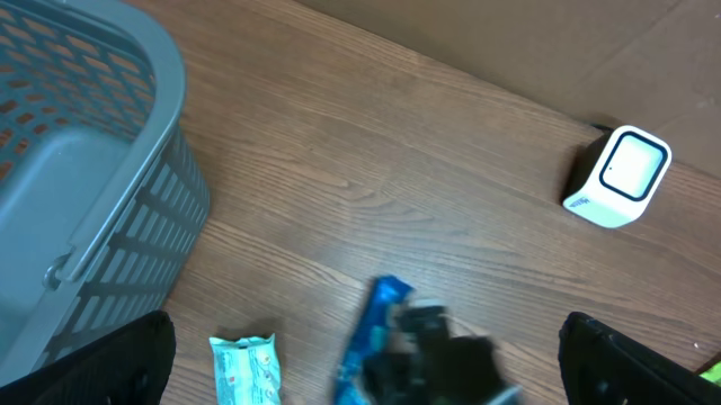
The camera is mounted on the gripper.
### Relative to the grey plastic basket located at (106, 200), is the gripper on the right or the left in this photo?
right

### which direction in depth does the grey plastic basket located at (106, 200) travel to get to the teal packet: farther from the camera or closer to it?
farther

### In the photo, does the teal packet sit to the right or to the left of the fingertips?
left

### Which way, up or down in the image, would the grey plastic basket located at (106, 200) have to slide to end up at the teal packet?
down

